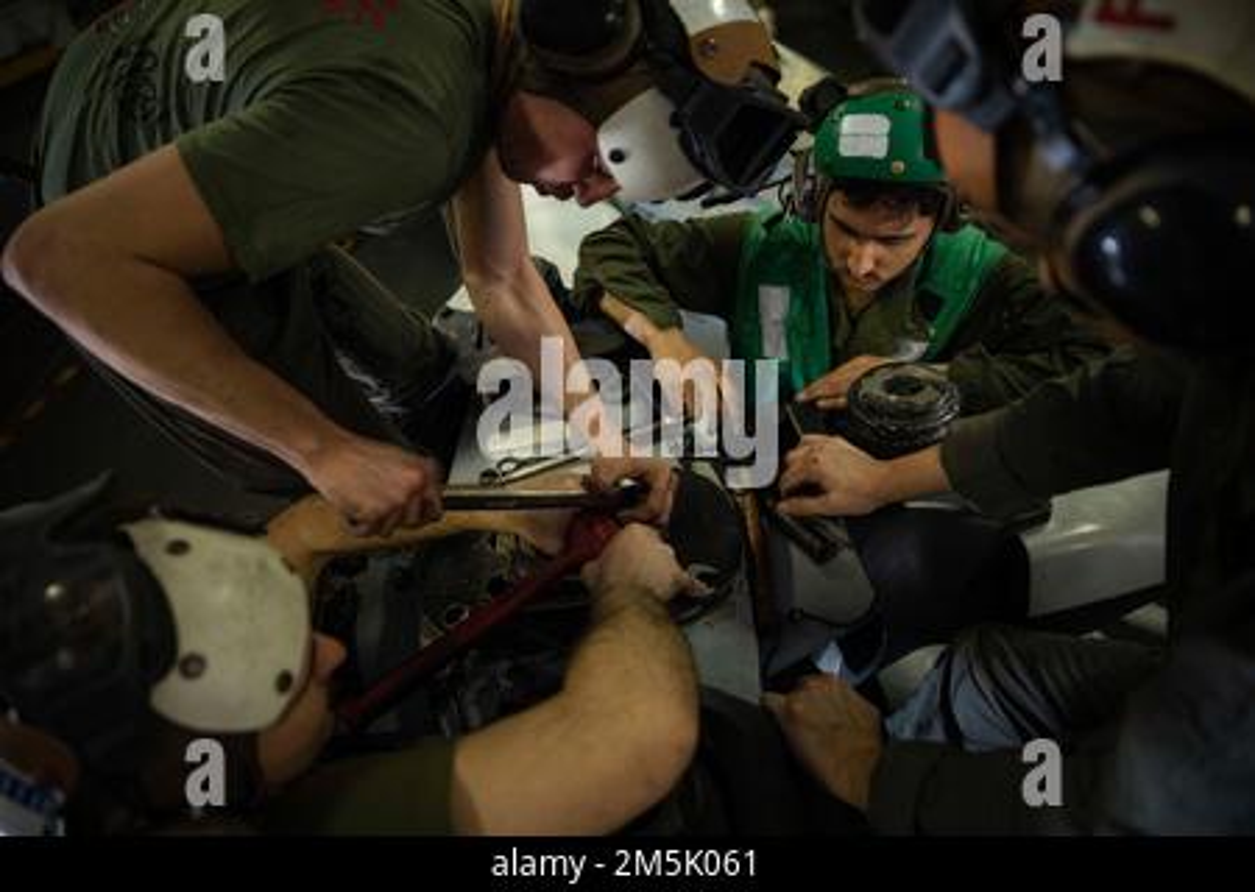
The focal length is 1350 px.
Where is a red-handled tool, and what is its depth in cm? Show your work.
Position in the image: (478, 623)
Edge pixels: (341, 726), (614, 522)
Apparent span = √((614 - 341)² + (726 - 522)²) = 341 px
Physical span ≈ 45.3 cm
Depth = focal length · physical span / apparent span = 1350 · 45.3 / 341 = 179.3 cm
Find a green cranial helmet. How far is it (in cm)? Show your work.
Position in the image: (879, 140)
Edge pixels: (815, 137), (927, 146)
Apparent span = √((927 - 815)² + (146 - 137)²) = 112 px
Physical span ≈ 17.4 cm
Depth = focal length · physical span / apparent span = 1350 · 17.4 / 112 = 209.7 cm
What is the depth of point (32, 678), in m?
1.381
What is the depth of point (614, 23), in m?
1.698
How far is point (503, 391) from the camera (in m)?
2.393
